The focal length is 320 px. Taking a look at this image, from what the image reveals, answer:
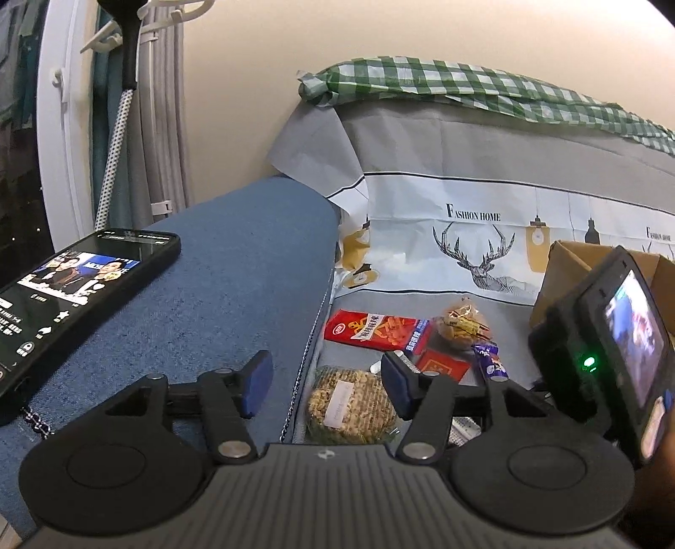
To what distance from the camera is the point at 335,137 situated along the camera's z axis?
0.56 metres

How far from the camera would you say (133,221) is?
623 mm

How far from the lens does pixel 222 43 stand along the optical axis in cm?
68.3

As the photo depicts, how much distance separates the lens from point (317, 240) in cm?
38.4

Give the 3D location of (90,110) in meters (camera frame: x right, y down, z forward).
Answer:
(-0.580, -0.419, 0.509)

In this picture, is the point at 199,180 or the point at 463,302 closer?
the point at 463,302

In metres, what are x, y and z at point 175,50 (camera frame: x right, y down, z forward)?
(-0.449, -0.677, 0.649)

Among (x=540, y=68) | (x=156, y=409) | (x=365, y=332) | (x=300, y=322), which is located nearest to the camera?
(x=156, y=409)

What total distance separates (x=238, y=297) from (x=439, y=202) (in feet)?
1.67

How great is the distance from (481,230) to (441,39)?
0.53 metres

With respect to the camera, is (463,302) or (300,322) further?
(463,302)

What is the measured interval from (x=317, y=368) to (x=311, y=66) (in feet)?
2.49

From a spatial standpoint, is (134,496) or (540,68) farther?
(540,68)

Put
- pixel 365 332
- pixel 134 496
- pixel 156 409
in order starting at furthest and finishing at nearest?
1. pixel 365 332
2. pixel 156 409
3. pixel 134 496

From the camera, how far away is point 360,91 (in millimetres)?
530

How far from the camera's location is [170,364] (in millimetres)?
126

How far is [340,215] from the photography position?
51.4cm

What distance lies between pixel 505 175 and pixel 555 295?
0.34 m

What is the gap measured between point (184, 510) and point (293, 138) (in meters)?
0.63

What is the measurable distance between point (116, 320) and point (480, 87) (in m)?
0.72

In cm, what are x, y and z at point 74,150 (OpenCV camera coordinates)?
(-67.5, -34.9, 57.1)

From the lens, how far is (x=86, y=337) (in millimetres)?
107

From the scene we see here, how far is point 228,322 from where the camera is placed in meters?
0.17
